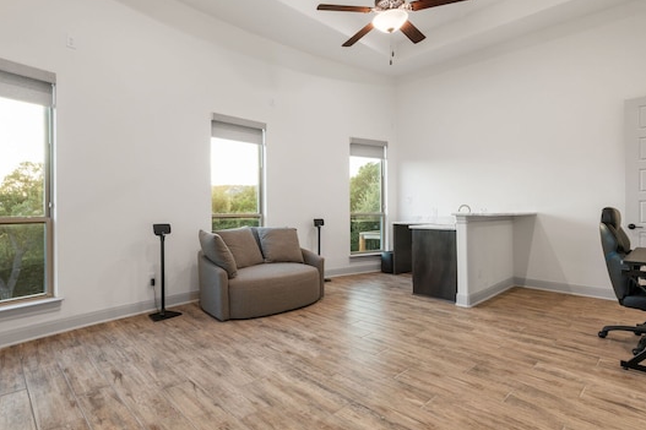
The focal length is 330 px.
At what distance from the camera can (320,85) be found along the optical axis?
18.8 feet

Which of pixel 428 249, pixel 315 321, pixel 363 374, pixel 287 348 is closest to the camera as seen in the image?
pixel 363 374

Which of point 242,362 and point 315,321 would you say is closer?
point 242,362

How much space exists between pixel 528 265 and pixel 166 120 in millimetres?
5579

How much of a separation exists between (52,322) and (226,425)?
2397 mm

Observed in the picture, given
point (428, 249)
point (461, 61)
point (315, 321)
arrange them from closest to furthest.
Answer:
point (315, 321)
point (428, 249)
point (461, 61)

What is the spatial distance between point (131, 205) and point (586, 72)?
20.3 feet

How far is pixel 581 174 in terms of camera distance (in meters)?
4.81

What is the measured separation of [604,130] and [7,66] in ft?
22.4

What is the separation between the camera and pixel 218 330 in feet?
10.7

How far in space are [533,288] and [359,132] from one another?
12.4ft

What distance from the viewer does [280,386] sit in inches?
87.6

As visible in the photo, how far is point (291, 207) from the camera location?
535cm

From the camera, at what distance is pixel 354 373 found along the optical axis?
7.98ft

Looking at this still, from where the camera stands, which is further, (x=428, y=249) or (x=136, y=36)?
(x=428, y=249)

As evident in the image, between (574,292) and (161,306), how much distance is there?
5.51 m

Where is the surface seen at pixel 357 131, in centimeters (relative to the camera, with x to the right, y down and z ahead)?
(62, -158, 624)

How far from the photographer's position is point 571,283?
4.89 metres

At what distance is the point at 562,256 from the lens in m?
4.98

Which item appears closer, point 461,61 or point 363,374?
point 363,374

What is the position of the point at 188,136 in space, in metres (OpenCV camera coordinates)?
(-1.76, -1.02, 4.15)

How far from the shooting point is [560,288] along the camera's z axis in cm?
497

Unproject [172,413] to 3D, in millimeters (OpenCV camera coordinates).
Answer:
(-889, 1162, 1897)
